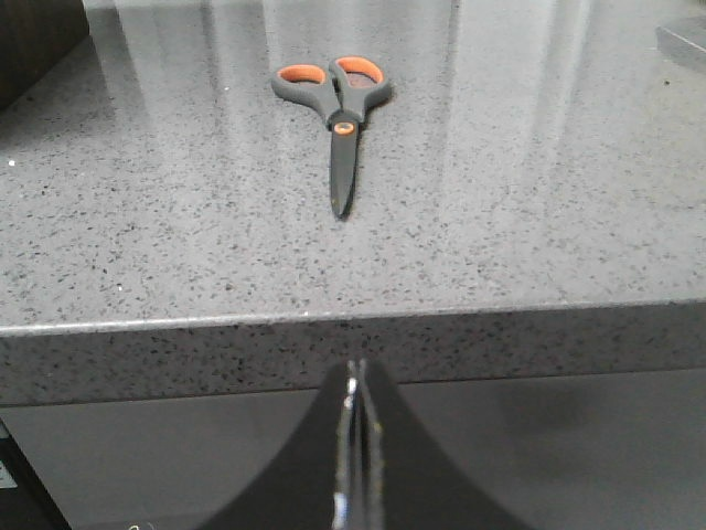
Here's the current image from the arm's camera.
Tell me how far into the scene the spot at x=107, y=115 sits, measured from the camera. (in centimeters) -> 34.1 centimeters.
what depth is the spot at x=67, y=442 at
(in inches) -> 9.0 inches.
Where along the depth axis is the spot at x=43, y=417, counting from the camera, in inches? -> 8.6 inches.
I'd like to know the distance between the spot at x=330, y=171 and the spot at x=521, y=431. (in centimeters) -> 15.1 centimeters.
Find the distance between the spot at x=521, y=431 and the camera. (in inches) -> 9.3 inches.
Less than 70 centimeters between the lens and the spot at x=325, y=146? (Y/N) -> Y.
